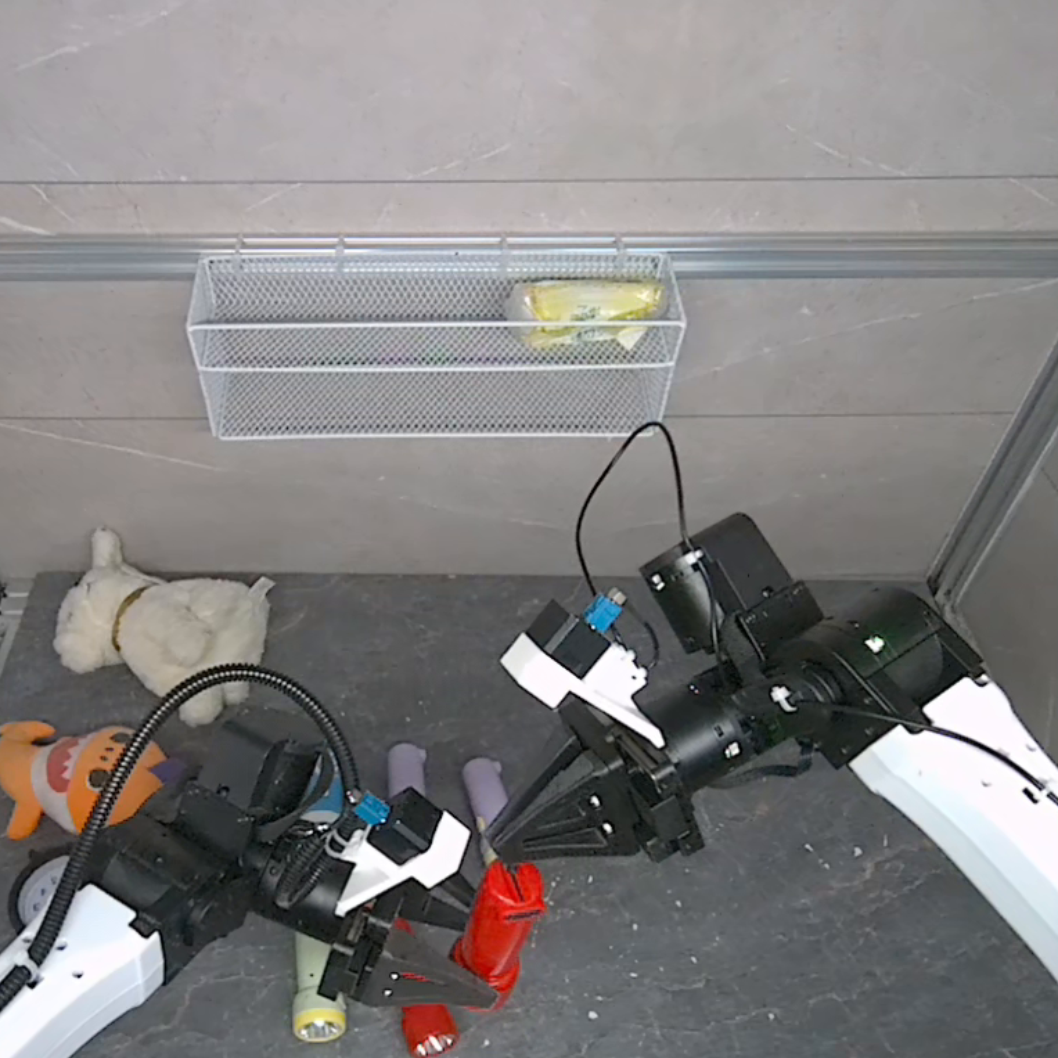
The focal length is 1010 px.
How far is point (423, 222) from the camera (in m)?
0.921
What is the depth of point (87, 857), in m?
0.526
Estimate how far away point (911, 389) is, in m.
1.060
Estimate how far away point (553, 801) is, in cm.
54.8
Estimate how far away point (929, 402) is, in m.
1.080
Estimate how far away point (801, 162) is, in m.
0.882
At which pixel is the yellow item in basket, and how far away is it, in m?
(565, 310), 0.864 m
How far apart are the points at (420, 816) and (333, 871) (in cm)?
8.3
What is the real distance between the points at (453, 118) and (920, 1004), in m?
0.872
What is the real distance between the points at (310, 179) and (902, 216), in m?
0.539
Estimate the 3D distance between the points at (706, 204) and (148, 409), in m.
0.590
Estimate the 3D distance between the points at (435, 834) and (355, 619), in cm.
67.6
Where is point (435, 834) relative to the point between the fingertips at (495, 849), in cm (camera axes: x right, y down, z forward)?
-3.4, -1.1, -1.4
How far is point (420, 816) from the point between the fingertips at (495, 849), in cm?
4.9
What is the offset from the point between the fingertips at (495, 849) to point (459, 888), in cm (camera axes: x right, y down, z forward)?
-1.8, 3.4, 5.6
